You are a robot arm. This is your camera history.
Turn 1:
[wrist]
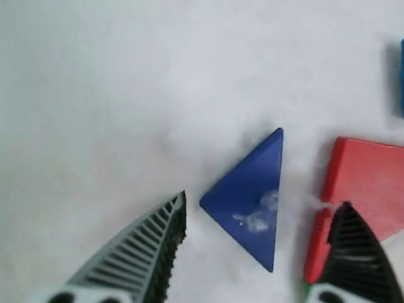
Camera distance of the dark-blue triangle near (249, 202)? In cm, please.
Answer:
12.4 centimetres
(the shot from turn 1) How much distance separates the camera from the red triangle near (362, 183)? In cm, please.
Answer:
11.8 centimetres
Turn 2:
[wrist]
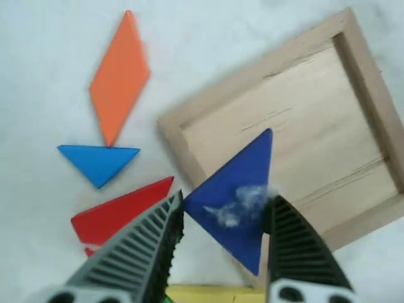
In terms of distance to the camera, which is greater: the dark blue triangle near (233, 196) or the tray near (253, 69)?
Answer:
The tray
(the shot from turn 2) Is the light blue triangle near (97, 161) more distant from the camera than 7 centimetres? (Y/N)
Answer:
Y
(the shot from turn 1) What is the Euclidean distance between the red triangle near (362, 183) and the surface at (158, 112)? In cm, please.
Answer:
9.0 centimetres
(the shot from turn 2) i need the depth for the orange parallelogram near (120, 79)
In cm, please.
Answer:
16.4 centimetres
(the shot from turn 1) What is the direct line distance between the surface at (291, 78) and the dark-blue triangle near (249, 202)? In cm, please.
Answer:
5.5 centimetres
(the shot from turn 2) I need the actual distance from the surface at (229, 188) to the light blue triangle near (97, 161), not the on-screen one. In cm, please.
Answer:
9.2 centimetres
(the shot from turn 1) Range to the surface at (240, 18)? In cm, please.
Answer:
11.4 centimetres
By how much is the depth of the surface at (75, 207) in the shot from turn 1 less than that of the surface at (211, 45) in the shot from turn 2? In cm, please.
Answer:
3.1 centimetres
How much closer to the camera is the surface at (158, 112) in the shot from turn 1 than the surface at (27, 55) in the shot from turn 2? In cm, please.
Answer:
4.3 centimetres
